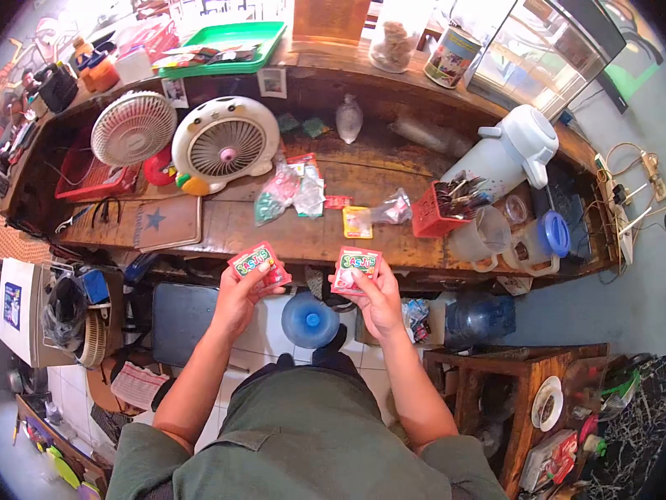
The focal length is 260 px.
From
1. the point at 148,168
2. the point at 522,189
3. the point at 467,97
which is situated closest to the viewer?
the point at 467,97

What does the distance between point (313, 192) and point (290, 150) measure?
6.79 inches

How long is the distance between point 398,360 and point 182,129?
601 mm

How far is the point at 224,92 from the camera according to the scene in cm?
51.7

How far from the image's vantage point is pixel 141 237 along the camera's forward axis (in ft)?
1.844

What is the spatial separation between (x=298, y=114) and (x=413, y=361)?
2.414 ft

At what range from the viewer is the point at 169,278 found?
3.293 feet

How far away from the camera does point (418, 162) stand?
76.4 cm

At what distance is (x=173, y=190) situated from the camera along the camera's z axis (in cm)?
62.2

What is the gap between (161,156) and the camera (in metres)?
0.590

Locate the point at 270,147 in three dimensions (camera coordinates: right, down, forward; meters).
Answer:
(-0.156, -0.256, 0.590)

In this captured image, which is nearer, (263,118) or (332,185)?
(263,118)

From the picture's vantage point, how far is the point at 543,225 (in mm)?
515

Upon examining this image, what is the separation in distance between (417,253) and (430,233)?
6.7 cm

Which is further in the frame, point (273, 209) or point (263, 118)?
point (273, 209)

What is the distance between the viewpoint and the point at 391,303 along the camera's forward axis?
381mm

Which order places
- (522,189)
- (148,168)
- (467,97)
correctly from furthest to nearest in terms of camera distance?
(522,189) > (148,168) > (467,97)

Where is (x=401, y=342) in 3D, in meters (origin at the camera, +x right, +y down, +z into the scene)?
(0.109, 0.145, 0.374)

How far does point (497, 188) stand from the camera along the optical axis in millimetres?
528

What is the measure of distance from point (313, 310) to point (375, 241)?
661mm

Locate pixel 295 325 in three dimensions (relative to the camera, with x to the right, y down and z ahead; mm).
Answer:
(-179, 356, 1177)

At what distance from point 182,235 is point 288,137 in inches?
16.34
